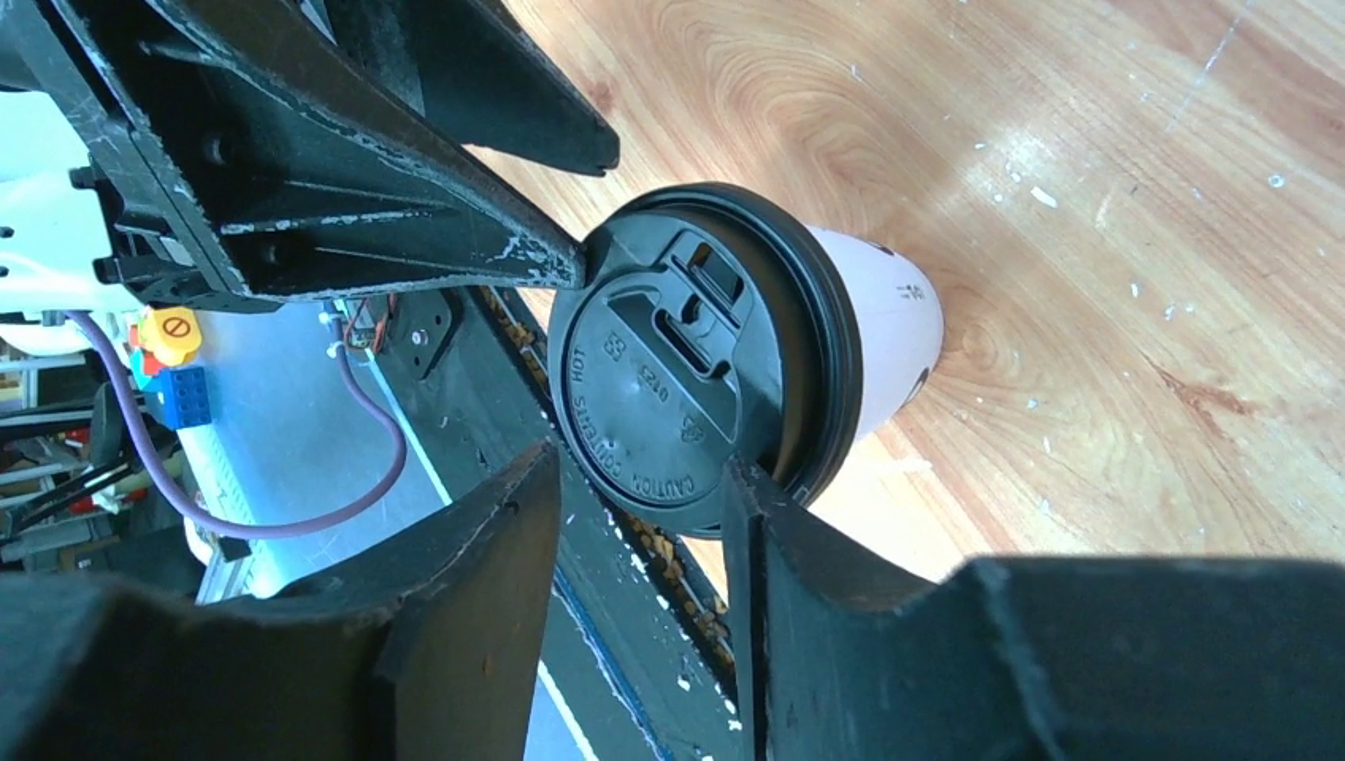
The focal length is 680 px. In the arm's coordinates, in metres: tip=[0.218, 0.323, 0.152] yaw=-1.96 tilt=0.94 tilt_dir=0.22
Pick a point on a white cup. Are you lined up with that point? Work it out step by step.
White cup: at (898, 313)
Where the gripper would land, going straight down: (686, 443)
Gap right in the image ≈ 0.025 m
Gap up in the image ≈ 0.028 m
Image right, in the arm's axes = (cos(yaw), sin(yaw)) = (cos(-1.96), sin(-1.96)) = (-0.379, -0.925)
Image up, in the arm's axes = (-sin(yaw), cos(yaw)) = (0.925, -0.379)
Move = gap right × image right + gap up × image up = 0.025 × (-0.379, -0.925) + 0.028 × (0.925, -0.379) = (0.016, -0.034) m
New position = tip + move = (0.218, 0.323) + (0.016, -0.034) = (0.234, 0.289) m
Length of the move = √(0.016² + (-0.034)²) = 0.038 m
Lined up (within 0.02 m)? 0.038 ≥ 0.02, so no
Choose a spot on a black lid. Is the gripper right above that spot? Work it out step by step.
Black lid: at (708, 371)
Where the gripper would land, going straight down: (686, 443)
Gap right in the image ≈ 0.008 m
Gap up in the image ≈ 0.017 m
Image right, in the arm's axes = (cos(yaw), sin(yaw)) = (cos(-1.96), sin(-1.96)) = (-0.379, -0.925)
Image up, in the arm's axes = (-sin(yaw), cos(yaw)) = (0.925, -0.379)
Move = gap right × image right + gap up × image up = 0.008 × (-0.379, -0.925) + 0.017 × (0.925, -0.379) = (0.013, -0.014) m
New position = tip + move = (0.218, 0.323) + (0.013, -0.014) = (0.231, 0.309) m
Length of the move = √(0.013² + (-0.014)²) = 0.019 m
Lined up (within 0.02 m)? 0.019 < 0.02, so yes
